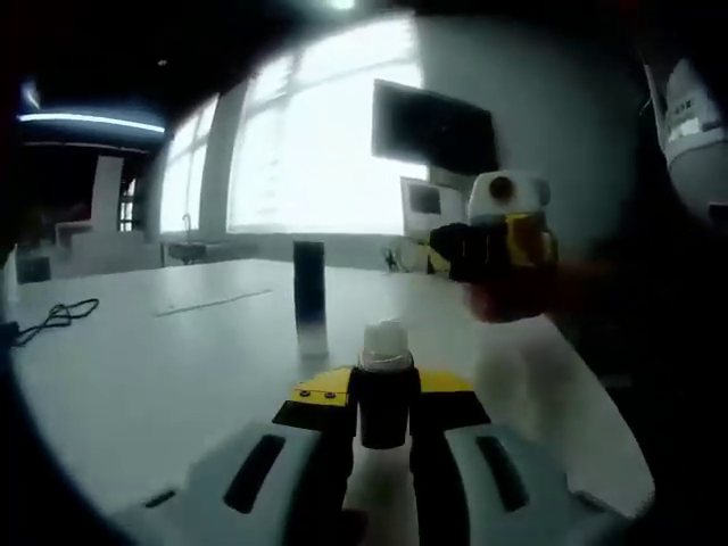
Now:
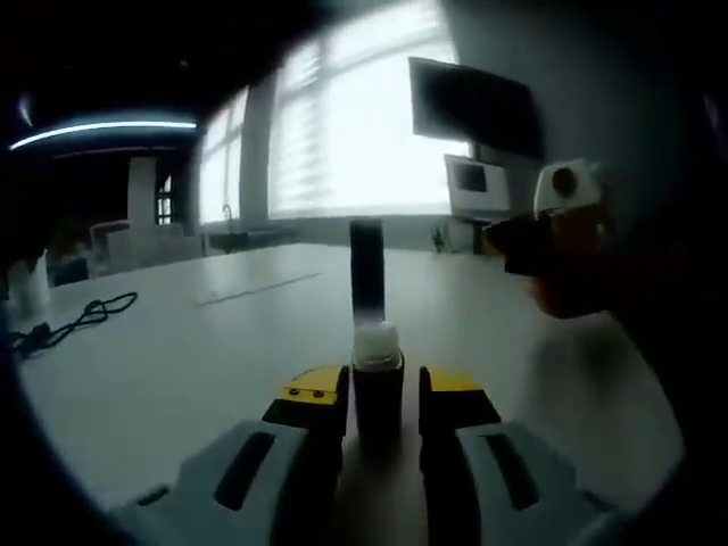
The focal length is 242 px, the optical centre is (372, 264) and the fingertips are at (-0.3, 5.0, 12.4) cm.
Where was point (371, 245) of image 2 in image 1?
[315, 267]
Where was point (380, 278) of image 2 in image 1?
[322, 295]
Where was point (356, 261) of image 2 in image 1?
[299, 278]
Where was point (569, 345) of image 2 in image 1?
[516, 358]
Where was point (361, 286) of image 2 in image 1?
[304, 303]
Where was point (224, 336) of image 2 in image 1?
[185, 347]
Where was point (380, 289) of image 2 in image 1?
[322, 305]
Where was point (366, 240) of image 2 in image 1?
[311, 262]
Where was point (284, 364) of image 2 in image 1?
[246, 378]
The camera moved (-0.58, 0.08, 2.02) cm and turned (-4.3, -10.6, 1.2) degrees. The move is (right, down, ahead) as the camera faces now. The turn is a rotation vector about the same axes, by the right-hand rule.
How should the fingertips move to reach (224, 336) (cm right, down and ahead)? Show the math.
In image 1: (185, 347)
Lens distortion: too large to triangulate
Depth by eye ~ 26.1 cm
Right of the camera ~ -19.2 cm
Down from the camera ~ 9.3 cm
From the fingertips = (right, down, depth) - fingertips = (-19.2, 9.3, 26.1) - (-0.3, 5.0, 12.4) = (-18.9, 4.3, 13.7) cm
Is that point where the fingertips would close? no
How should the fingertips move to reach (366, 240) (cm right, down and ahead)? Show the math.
In image 1: (311, 262)
Lens distortion: small
Corrected for the turn = (311, 262) rotated by (4.3, 10.6, -1.2) degrees = (357, 245)
Shift in x = 357 - 366 = -9 px, too small to triangulate
Depth by eye ~ 21.6 cm
Right of the camera = (x - centre x) * depth / focal length = (366 - 372) * 21.6 / 242 = -0.5 cm
Down from the camera = (y - centre y) * depth / focal length = (240 - 264) * 21.6 / 242 = -2.1 cm
From the fingertips = (right, down, depth) - fingertips = (-0.5, -2.1, 21.6) - (-0.3, 5.0, 12.4) = (-0.2, -7.1, 9.2) cm
Is that point where the fingertips would close? no
